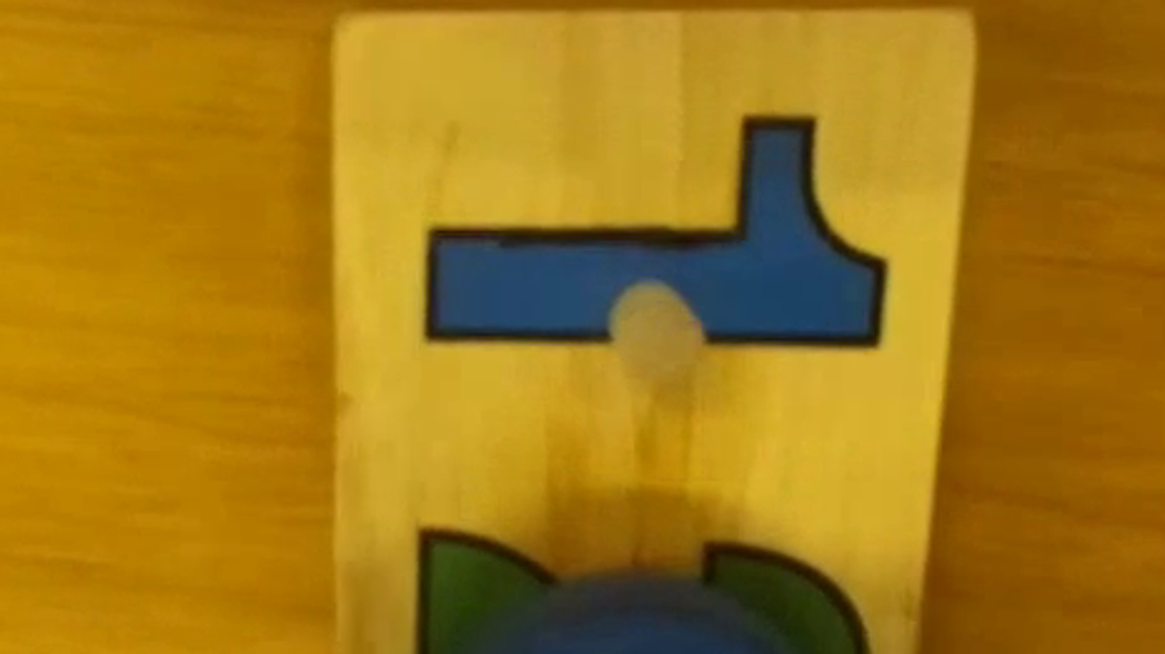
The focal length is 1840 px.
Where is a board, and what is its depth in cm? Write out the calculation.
Position in the image: (579, 151)
Edge pixels: (339, 602), (918, 602)
Size in pixels = 918 - 339 = 579 px
Real size ~ 5.5 cm
Depth = focal length * real size / size in pixels = 1840 * 5.5 / 579 = 17.5 cm
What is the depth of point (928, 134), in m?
0.161
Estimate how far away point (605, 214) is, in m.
0.165
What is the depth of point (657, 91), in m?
0.161
